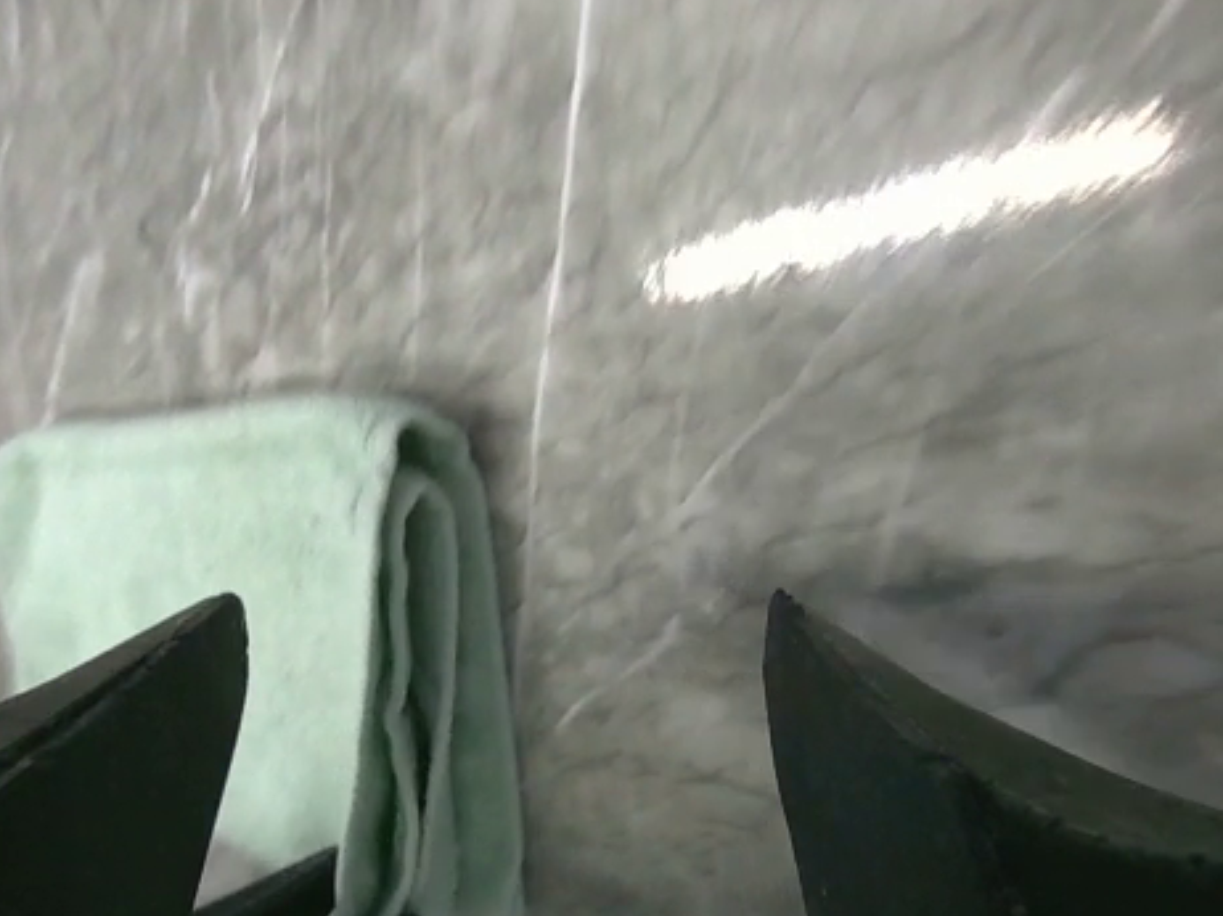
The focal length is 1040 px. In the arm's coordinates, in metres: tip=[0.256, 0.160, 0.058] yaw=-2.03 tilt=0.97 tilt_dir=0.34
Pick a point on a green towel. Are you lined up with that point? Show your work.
Green towel: at (332, 509)
Going straight down, the gripper lands at: (714, 551)
Offset right in the picture ≈ -0.090 m
Offset up in the picture ≈ -0.007 m (measured parallel to the ground, though from here the point appears above the landing spot)
Picture right, in the arm's axes = (cos(yaw), sin(yaw)) = (cos(-2.03), sin(-2.03)) = (-0.443, -0.896)
Picture up, in the arm's axes = (-sin(yaw), cos(yaw)) = (0.896, -0.443)
Move = offset right · picture right + offset up · picture up = -0.090 · (-0.443, -0.896) + (-0.007) · (0.896, -0.443) = (0.034, 0.084) m
Target = tip + move = (0.256, 0.160) + (0.034, 0.084) = (0.290, 0.244) m
Distance to move = √(0.034² + 0.084²) = 0.091 m
Lined up (within 0.02 m)? 0.091 ≥ 0.02, so no
